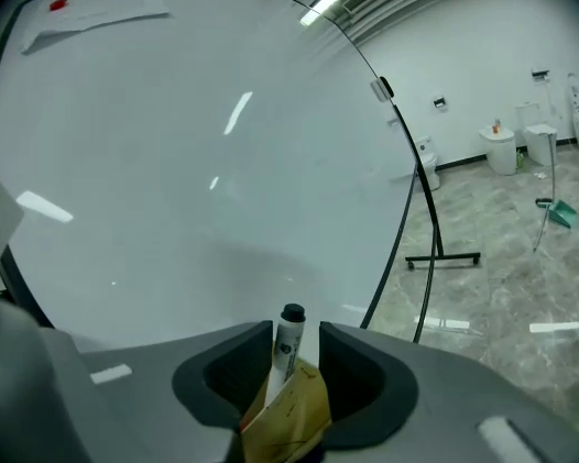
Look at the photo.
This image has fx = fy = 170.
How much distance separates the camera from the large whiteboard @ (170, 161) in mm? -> 112 mm
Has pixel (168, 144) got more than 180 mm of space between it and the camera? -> no
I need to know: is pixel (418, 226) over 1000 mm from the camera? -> yes
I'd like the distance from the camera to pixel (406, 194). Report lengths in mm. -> 477 mm
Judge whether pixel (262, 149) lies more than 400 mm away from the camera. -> no
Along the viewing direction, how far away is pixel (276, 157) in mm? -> 177 mm
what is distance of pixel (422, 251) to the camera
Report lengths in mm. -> 1280 mm
